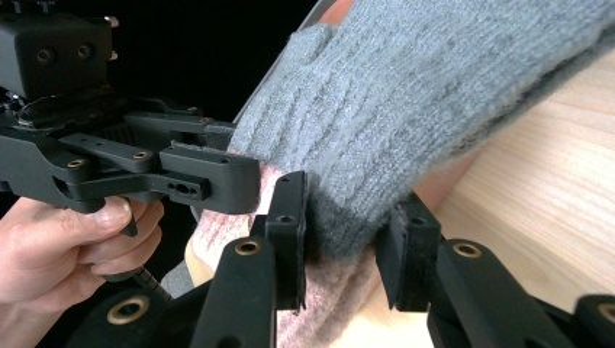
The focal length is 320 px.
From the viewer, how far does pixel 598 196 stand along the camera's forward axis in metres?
0.190

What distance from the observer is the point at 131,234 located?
155 millimetres

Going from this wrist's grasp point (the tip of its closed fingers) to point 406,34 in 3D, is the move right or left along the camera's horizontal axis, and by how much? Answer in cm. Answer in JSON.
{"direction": "right", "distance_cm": 2.0}

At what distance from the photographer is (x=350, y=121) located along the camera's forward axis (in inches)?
3.62

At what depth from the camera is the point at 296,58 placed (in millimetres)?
133

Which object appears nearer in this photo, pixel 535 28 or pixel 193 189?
pixel 535 28

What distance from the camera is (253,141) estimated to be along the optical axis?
0.456 feet

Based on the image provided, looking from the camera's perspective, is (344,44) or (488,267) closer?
(488,267)

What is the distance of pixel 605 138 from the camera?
199 millimetres

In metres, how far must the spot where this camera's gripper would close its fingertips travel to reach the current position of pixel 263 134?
0.036

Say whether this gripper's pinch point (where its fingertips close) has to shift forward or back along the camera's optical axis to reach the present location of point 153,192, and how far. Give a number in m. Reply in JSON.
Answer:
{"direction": "forward", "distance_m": 0.022}

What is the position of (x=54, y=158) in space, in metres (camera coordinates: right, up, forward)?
(-0.100, 0.006, 0.123)

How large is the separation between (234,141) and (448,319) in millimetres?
112

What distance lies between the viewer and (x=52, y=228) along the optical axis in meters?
0.147

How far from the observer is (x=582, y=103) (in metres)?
0.214

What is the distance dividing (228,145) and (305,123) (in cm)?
6.6

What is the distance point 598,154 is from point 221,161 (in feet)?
0.755

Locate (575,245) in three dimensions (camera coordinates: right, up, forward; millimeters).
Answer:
(160, -43, 187)

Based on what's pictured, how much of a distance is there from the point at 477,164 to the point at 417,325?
12.8 cm

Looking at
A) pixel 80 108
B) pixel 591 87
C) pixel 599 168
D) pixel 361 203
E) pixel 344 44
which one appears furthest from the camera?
pixel 591 87

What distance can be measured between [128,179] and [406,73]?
10.8 cm

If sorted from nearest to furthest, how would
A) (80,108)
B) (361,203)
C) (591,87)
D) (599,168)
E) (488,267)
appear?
1. (488,267)
2. (361,203)
3. (80,108)
4. (599,168)
5. (591,87)

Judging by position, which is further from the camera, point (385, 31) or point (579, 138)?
point (579, 138)

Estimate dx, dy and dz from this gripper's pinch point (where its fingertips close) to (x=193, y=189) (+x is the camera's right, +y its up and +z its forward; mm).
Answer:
(-54, 0, 13)

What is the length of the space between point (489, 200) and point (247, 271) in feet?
0.717

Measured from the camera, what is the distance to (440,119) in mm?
75

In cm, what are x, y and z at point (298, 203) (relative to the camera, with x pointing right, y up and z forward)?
(-0.2, -0.8, 8.0)
